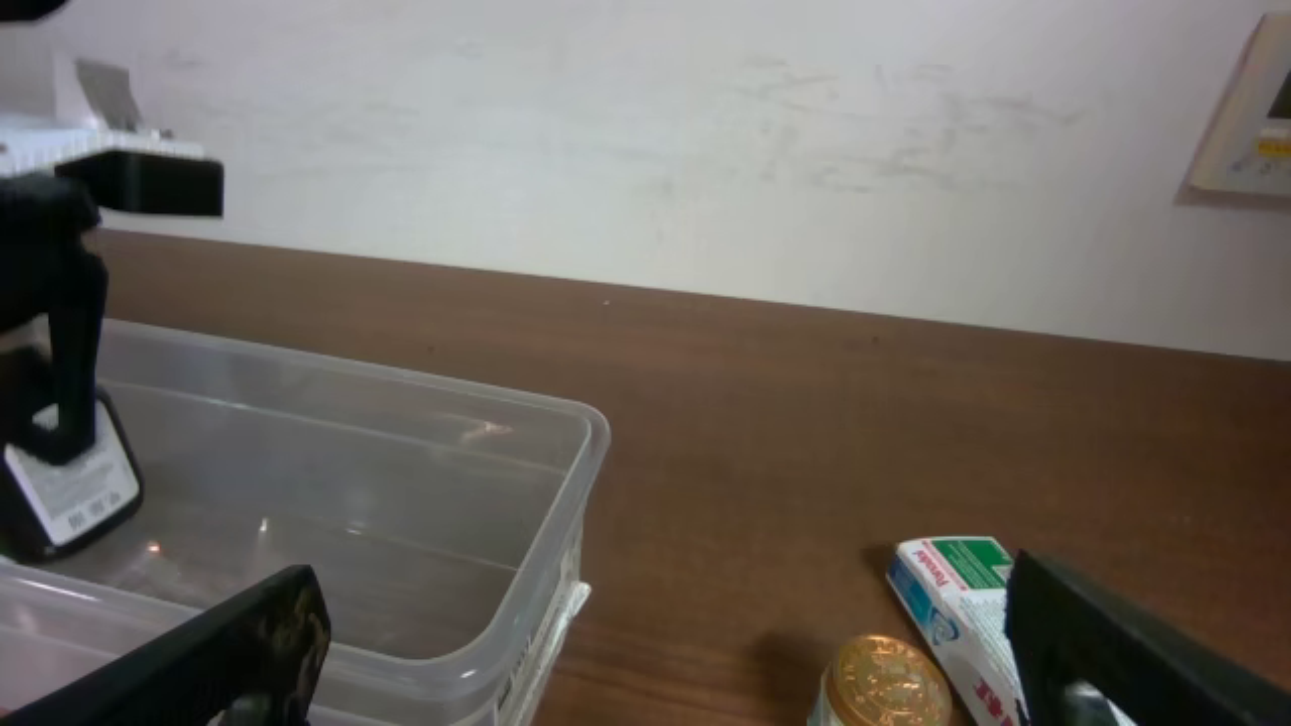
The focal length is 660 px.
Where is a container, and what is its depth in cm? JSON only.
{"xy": [396, 476], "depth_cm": 30.7}
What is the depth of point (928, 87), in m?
0.53
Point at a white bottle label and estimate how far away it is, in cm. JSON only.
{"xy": [77, 493], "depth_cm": 26.0}
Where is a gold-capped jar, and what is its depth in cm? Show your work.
Pixel: (884, 688)
Opposite edges: (822, 680), (945, 680)
Span in the image = 945 - 822 = 123 px
Real span ≈ 4.2 cm
Distance from the camera = focal length · real span / span in the image = 660 · 4.2 / 123 = 22.5 cm
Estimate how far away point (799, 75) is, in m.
0.54
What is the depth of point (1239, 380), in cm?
55.6
